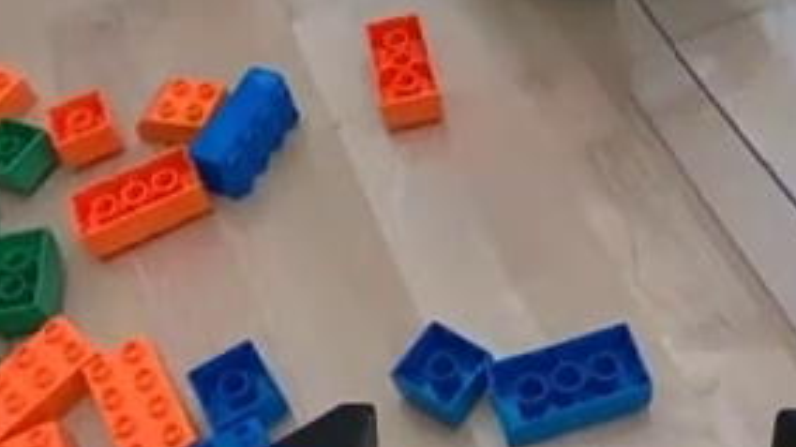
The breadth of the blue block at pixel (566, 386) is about 4 centimeters.
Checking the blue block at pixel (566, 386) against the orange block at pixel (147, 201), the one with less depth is the blue block.
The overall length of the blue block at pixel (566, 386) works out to 7 centimeters.
